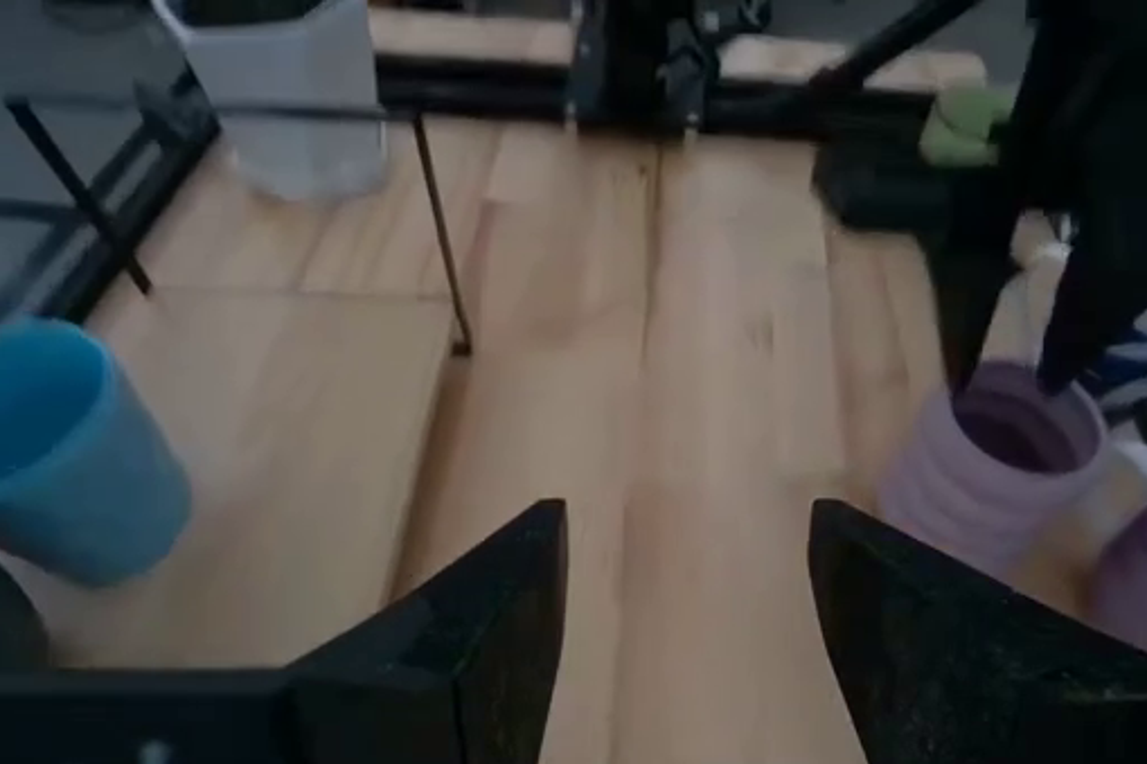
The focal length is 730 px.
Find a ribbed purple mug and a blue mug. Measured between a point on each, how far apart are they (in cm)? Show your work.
Ribbed purple mug: pixel (981, 481), depth ≈ 35.2 cm
Blue mug: pixel (46, 465), depth ≈ 27.7 cm
Offset in the image plane ≈ 39.4 cm
Depth offset = 35.2 - 27.7 = 7.5 cm
Total distance = √(offset in the image plane² + depth offset²) = √(39.4² + 7.5²) = 40.1 cm
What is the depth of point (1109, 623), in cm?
38.8
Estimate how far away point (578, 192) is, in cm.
61.7
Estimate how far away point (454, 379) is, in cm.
49.0
